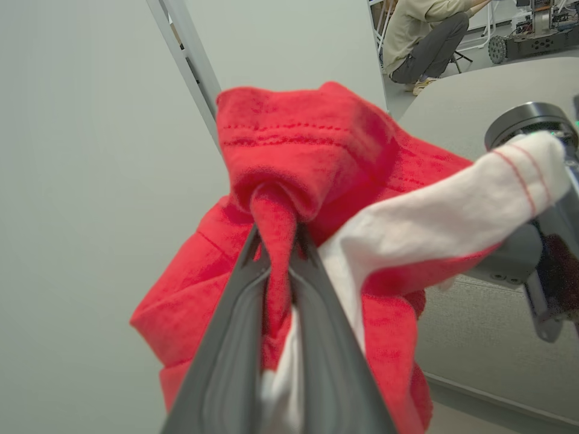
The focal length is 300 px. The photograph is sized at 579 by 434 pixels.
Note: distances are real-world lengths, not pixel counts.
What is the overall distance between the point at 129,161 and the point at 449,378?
2.379 feet

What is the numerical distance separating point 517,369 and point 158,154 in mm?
730

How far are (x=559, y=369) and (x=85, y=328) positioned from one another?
75.0 centimetres

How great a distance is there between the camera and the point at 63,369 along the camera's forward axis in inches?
18.68

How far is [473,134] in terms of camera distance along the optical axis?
2.227ft

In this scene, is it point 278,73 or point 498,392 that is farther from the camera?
point 278,73

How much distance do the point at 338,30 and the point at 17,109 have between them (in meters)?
1.056

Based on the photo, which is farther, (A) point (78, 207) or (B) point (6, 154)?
(A) point (78, 207)

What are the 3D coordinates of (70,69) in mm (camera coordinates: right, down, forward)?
(-372, -254, 471)

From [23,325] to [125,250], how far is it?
0.203 meters

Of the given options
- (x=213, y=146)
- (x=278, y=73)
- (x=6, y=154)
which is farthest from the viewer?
(x=278, y=73)

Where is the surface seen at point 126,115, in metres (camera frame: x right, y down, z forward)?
(-0.318, -0.200, 0.553)

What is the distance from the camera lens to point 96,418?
51.6 cm

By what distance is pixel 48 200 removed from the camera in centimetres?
45.8

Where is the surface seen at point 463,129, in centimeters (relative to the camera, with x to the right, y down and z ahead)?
(41.5, -20.9, 71.9)

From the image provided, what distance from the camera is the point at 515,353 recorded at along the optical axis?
1.329ft

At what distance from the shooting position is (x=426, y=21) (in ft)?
5.868

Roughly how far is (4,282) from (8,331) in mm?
82

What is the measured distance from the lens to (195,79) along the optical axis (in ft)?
2.221

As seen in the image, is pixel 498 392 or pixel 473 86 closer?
pixel 498 392

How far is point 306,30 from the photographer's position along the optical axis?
967 mm

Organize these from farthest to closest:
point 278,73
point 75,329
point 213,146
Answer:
point 278,73 > point 213,146 > point 75,329

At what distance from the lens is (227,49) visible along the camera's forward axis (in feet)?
2.394
